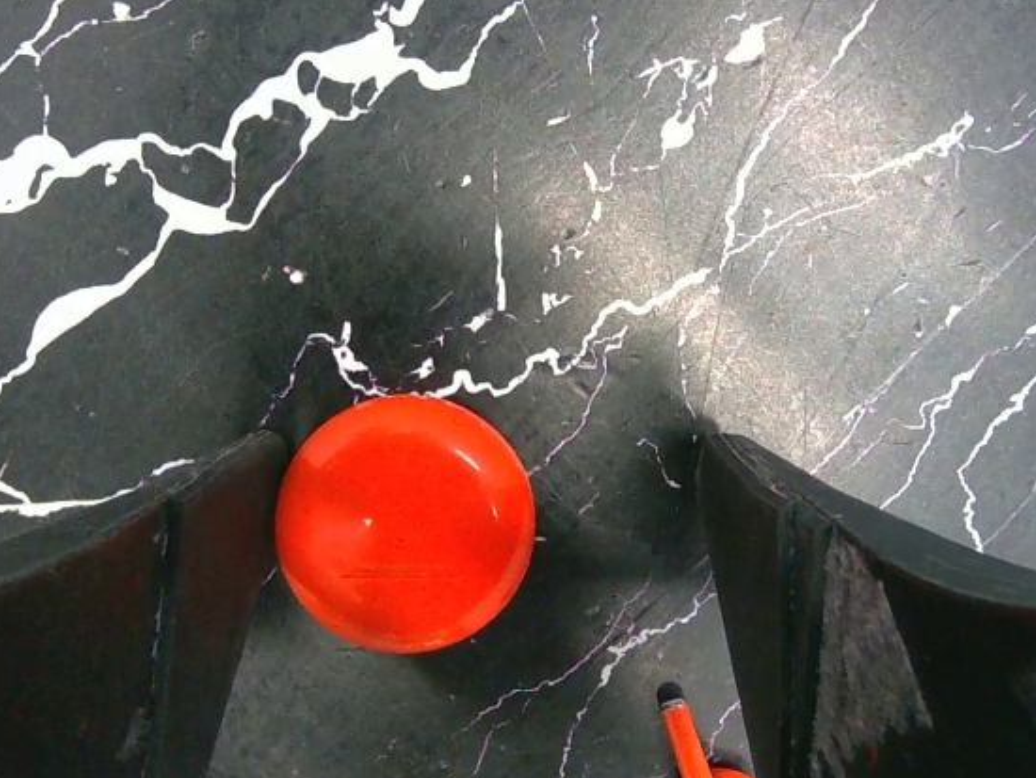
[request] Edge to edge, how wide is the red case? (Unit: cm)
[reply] That'd be about 4.8 centimeters.
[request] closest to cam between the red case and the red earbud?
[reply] It looks like the red case is nearer.
